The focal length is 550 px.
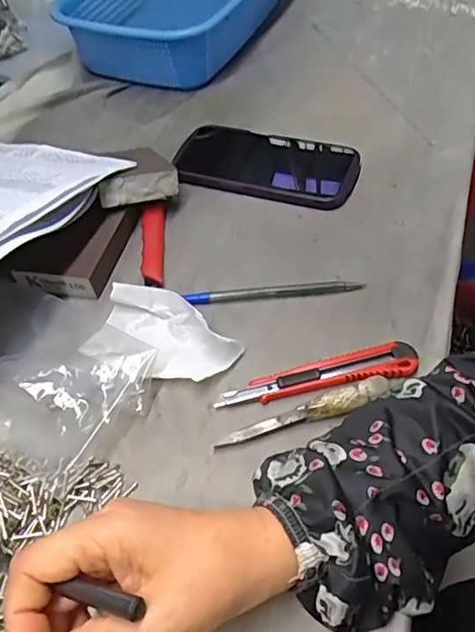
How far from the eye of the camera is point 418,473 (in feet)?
0.873

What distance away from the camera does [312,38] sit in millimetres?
651

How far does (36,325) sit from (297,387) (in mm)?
193

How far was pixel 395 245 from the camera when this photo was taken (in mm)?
449

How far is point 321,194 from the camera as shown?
476 millimetres

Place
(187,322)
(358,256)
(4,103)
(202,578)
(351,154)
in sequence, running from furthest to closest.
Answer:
1. (4,103)
2. (351,154)
3. (358,256)
4. (187,322)
5. (202,578)

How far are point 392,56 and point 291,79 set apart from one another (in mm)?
114

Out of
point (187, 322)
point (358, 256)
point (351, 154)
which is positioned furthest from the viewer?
point (351, 154)

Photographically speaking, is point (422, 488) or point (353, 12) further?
point (353, 12)

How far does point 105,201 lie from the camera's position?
0.457m

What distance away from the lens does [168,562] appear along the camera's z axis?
0.226 metres

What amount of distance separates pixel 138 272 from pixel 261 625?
27.2 cm

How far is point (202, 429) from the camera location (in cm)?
36.1

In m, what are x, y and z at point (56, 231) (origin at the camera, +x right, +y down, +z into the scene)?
(-0.133, -0.062, 0.412)

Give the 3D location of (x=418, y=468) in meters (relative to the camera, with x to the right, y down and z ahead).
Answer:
(0.090, 0.076, 0.267)

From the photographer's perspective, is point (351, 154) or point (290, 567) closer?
point (290, 567)

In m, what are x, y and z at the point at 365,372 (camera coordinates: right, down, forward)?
(0.086, 0.038, 0.364)

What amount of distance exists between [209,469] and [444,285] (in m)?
0.226

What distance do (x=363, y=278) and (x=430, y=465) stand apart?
0.622 ft

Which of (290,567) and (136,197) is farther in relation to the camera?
(136,197)

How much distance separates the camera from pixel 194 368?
14.91 inches

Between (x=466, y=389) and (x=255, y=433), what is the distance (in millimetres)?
131

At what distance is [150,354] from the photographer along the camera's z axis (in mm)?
365
